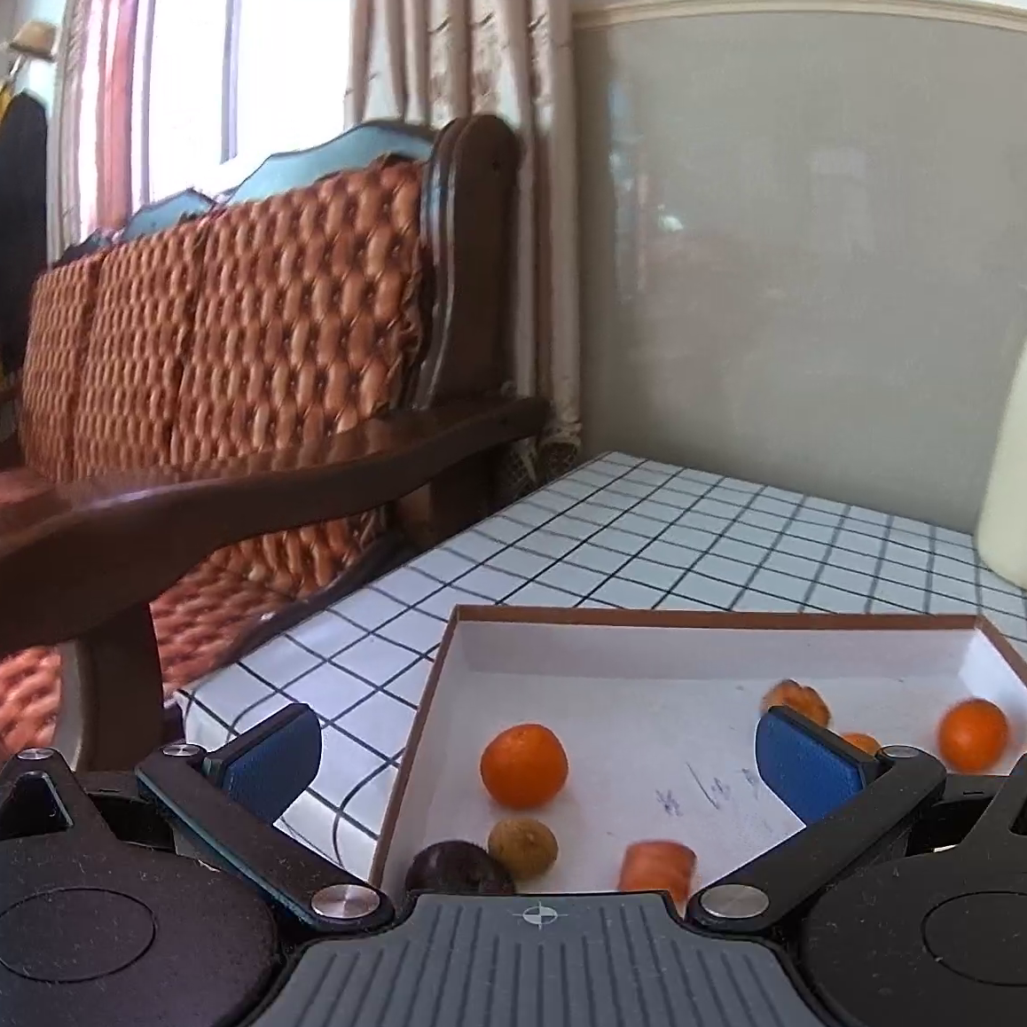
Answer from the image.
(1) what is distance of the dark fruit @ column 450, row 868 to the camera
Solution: 229 millimeters from the camera.
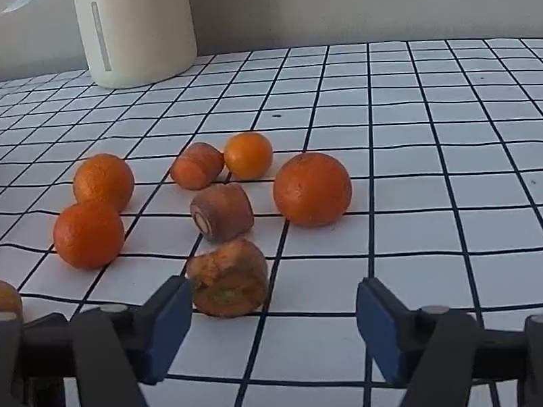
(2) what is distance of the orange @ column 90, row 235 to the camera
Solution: 253 millimeters from the camera.
